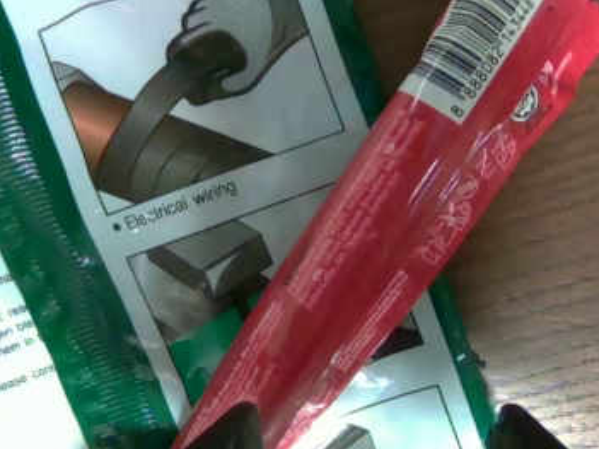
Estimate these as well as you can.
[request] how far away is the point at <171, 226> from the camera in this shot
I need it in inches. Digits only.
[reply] 4.5
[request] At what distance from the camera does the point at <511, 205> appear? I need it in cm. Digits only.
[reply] 11.3
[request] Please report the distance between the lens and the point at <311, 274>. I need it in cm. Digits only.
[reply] 10.3
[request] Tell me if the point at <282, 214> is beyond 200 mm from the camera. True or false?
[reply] false
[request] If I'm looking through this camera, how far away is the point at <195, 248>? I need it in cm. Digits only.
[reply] 11.3
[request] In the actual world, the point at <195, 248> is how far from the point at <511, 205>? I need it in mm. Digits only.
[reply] 65
